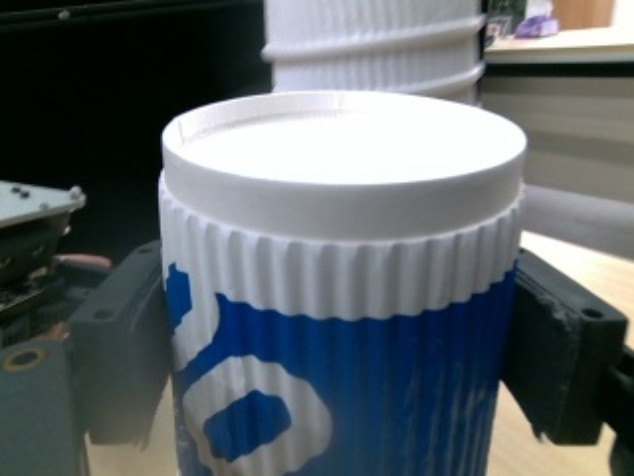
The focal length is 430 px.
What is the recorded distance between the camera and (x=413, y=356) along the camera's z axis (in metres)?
0.061

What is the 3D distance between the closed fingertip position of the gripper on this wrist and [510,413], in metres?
0.283

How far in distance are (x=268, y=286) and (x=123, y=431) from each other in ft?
0.120

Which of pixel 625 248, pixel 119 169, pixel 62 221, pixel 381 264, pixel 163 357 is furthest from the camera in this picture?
pixel 625 248

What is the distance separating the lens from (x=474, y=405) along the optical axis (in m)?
0.072

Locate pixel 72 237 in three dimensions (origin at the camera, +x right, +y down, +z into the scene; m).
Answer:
(-0.693, -0.003, 1.173)

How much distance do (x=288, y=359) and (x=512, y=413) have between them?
1.060 feet

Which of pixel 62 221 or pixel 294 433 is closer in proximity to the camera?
pixel 294 433

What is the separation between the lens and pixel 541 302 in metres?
0.076

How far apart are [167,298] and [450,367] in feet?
0.157

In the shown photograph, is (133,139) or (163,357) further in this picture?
(133,139)

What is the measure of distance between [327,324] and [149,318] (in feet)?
0.109

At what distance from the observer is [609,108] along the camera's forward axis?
1444 mm

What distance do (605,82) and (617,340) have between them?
1695mm

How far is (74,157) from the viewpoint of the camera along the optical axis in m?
1.110

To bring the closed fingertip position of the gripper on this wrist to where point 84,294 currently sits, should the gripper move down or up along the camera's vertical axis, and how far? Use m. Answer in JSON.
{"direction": "down", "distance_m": 0.027}

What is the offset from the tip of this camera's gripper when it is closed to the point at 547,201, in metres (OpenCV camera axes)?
(0.858, -0.144, 1.549)

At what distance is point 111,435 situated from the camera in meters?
0.068

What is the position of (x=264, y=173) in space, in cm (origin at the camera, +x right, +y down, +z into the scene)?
(-0.7, -0.8, 5.6)

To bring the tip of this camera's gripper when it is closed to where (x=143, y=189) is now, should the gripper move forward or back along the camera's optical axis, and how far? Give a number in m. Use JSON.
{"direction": "forward", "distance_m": 1.135}

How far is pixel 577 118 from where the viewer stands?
1522 millimetres

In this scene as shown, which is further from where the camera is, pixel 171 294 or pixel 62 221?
pixel 62 221

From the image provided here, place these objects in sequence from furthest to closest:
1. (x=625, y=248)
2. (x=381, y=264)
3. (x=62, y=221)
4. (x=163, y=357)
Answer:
(x=625, y=248) > (x=62, y=221) > (x=163, y=357) > (x=381, y=264)

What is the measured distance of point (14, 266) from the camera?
216 mm

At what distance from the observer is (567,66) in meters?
1.159

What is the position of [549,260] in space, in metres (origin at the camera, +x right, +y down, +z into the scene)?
(0.259, 0.025, 0.498)

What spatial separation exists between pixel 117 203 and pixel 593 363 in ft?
4.293
